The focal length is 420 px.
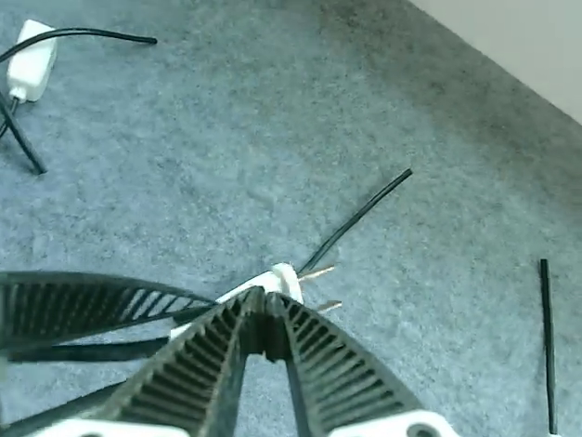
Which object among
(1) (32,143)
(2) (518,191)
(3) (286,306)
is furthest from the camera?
(2) (518,191)

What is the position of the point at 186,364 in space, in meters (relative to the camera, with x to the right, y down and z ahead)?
(-0.023, 0.032, 0.092)

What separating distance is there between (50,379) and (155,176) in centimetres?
13.3

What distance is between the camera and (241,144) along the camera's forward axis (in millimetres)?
288

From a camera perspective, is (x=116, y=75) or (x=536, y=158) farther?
(x=536, y=158)

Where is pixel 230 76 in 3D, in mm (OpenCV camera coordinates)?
(-43, -100, 298)

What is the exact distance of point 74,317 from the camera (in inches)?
4.16

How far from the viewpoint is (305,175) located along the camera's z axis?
0.289m

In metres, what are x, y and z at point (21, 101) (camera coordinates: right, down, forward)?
(-0.173, -0.075, 0.272)

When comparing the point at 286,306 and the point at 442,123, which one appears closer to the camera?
the point at 286,306

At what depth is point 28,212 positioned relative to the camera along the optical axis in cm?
25.9

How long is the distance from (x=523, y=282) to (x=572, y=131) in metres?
0.135

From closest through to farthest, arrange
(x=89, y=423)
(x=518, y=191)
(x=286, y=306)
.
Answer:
(x=89, y=423), (x=286, y=306), (x=518, y=191)

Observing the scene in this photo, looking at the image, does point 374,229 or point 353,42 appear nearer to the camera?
point 374,229

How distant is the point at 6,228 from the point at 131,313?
0.196m

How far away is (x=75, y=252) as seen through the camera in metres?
0.258

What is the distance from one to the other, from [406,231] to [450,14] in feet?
0.609

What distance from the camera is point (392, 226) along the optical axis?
29.0 cm

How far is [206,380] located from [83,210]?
21.1cm

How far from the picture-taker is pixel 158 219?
0.882 ft

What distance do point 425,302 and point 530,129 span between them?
0.166 m

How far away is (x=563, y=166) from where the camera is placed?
32.3 cm

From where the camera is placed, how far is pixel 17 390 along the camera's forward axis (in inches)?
9.35
